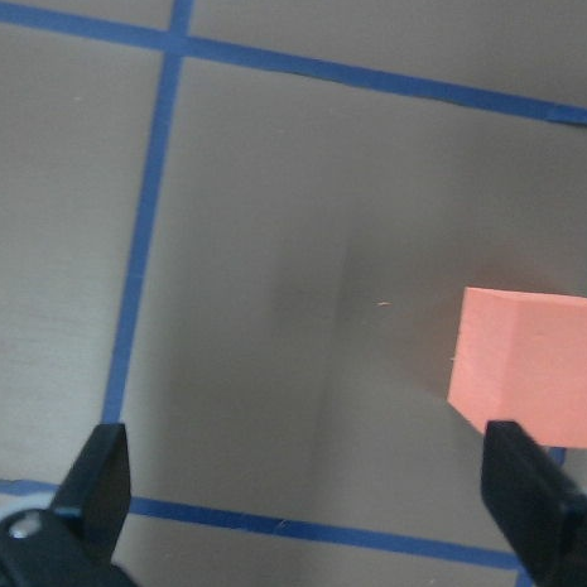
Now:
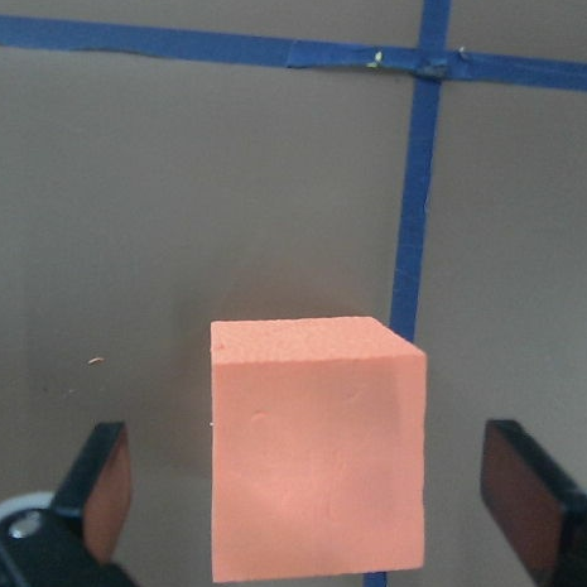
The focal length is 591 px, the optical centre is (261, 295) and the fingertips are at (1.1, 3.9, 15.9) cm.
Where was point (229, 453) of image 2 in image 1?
[516, 358]
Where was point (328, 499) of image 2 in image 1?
[572, 396]
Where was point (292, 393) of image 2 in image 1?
[561, 325]
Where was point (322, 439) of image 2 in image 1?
[575, 357]
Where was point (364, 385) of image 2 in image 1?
out of view
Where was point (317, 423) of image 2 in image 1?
[573, 346]
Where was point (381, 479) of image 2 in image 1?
out of view
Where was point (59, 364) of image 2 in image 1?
[359, 303]
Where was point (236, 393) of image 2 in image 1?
[527, 320]
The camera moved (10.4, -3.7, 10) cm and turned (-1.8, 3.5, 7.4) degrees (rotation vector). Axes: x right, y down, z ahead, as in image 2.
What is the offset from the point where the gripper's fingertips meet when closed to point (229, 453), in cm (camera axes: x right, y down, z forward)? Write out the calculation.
In image 1: (516, 358)
Lens distortion: small
Without the rotation = (516, 358) rotated by (1.8, -3.5, -7.4) degrees = (478, 308)
Parallax in x = 478 − 229 = 249 px
Pixels from centre = 478 − 261 = 217 px
Depth = (focal length × move right − pixels from centre × move ahead) ÷ parallax = (591 × 10.4 − 217 × 10) ÷ 249 = (6146.4 − 2170) ÷ 249 = 3976.4 ÷ 249 = 16.0 cm
Right of the camera = (x − centre x) × depth ÷ focal length = (229 − 261) × 16.0 ÷ 591 = -0.9 cm
Down from the camera = (y − centre y) × depth ÷ focal length = (453 − 295) × 16.0 ÷ 591 = 4.3 cm
Offset = (right, down, depth) − fingertips = (-0.9, 4.3, 16.0) − (1.1, 3.9, 15.9) = (-2.0, 0.4, 0.1) cm
Between the fingers? maybe
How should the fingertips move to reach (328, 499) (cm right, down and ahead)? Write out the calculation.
In image 1: (572, 396)
Lens distortion: small
Without the rotation = (572, 396) rotated by (1.8, -3.5, -7.4) degrees = (535, 337)
Parallax in x = 535 − 328 = 207 px
Pixels from centre = 535 − 261 = 274 px
Depth = (focal length × move right − pixels from centre × move ahead) ÷ parallax = (591 × 10.4 − 274 × 10) ÷ 207 = (6146.4 − 2740) ÷ 207 = 3406.4 ÷ 207 = 16.5 cm
Right of the camera = (x − centre x) × depth ÷ focal length = (328 − 261) × 16.5 ÷ 591 = 1.9 cm
Down from the camera = (y − centre y) × depth ÷ focal length = (499 − 295) × 16.5 ÷ 591 = 5.7 cm
Offset = (right, down, depth) − fingertips = (1.9, 5.7, 16.5) − (1.1, 3.9, 15.9) = (0.8, 1.8, 0.6) cm
Between the fingers? no
